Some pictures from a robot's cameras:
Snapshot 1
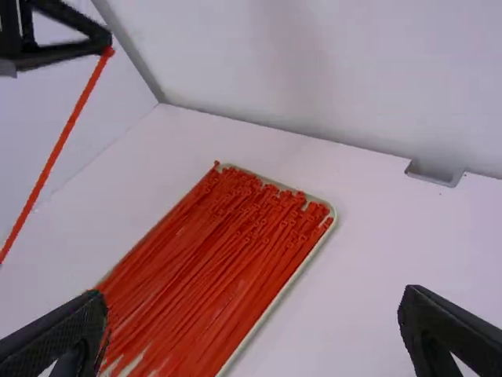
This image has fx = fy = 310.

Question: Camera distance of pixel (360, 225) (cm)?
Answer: 39.3 cm

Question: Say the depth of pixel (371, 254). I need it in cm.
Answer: 36.3 cm

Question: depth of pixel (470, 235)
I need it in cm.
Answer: 33.6 cm

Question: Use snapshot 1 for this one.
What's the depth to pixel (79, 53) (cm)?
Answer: 26.4 cm

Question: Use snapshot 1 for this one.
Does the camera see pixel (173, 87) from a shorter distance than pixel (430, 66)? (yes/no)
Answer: no

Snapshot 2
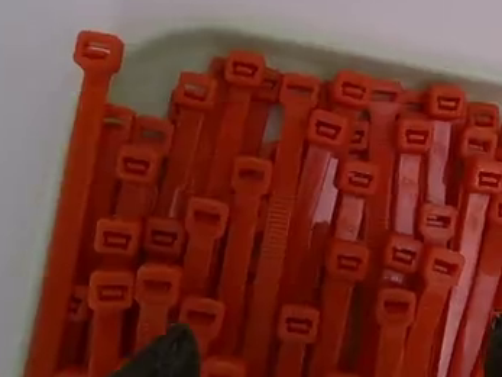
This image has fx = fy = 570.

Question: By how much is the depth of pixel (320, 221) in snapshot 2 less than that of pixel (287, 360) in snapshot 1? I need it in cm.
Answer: 17.9 cm

